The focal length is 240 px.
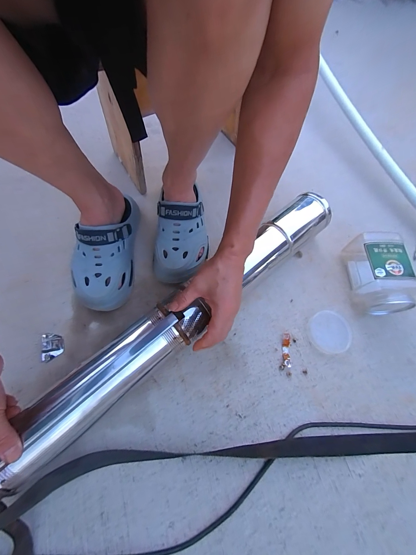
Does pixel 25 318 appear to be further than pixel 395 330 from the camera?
No

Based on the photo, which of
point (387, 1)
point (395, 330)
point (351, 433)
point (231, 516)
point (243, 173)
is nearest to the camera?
point (243, 173)

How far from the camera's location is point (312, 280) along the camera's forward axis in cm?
52.0

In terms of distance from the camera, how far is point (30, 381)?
16.05 inches

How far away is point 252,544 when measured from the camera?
13.61 inches

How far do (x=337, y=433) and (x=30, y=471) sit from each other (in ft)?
1.52

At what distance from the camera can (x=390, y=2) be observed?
1.02 m

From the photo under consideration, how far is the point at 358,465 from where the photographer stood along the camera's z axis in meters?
0.39

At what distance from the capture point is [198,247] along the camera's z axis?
0.48 meters

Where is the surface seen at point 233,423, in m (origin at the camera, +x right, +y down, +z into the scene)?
(0.043, 0.246, 0.404)

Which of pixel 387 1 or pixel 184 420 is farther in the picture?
pixel 387 1

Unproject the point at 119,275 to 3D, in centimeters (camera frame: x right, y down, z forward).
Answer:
(-16.5, -0.3, 44.5)

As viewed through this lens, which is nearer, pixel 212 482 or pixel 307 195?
pixel 212 482

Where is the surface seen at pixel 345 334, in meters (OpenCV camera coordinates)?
(0.272, 0.113, 0.473)

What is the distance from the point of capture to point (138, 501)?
13.99 inches

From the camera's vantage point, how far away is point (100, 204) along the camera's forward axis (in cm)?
40.9

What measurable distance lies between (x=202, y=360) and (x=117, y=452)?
0.19 metres

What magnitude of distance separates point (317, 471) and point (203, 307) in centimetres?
32.1

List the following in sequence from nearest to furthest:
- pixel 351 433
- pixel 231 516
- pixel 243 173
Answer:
pixel 243 173 < pixel 231 516 < pixel 351 433

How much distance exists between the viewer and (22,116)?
0.798ft

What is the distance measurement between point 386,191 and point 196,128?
1.912 ft

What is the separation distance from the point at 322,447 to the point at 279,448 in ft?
0.25

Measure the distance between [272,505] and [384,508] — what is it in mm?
180
